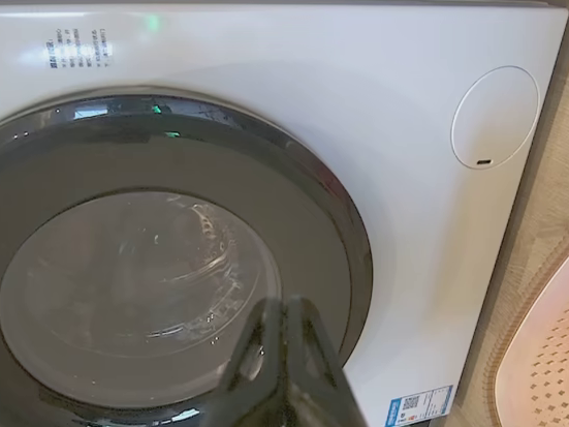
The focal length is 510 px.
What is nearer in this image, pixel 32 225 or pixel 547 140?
pixel 32 225

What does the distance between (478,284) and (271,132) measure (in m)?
0.392

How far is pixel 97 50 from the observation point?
41.6 centimetres

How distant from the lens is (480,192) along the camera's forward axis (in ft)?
1.982

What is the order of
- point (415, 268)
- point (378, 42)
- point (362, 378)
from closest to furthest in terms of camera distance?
point (378, 42) < point (415, 268) < point (362, 378)

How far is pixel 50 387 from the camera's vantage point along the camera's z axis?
1.849 feet

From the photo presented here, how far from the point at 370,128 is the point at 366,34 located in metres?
0.091

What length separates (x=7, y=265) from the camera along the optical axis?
45.8 cm

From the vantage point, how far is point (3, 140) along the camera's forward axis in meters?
0.393

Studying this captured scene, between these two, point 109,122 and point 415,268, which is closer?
point 109,122

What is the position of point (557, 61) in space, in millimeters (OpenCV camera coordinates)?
(309, -173, 583)

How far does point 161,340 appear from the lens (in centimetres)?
59.8

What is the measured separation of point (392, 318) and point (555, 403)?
0.211m

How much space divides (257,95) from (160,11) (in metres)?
0.108

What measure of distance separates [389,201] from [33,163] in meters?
0.357

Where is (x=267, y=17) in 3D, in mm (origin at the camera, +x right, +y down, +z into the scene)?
(-15, -170, 445)

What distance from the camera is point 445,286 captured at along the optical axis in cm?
66.3

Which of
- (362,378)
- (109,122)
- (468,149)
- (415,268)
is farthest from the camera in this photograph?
(362,378)

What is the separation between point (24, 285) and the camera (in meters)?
0.497

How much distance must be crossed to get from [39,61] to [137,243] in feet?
0.650

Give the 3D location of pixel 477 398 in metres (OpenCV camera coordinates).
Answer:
(0.295, 0.284, 0.777)

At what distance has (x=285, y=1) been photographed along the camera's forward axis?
1.471 feet

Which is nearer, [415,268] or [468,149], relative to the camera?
[468,149]
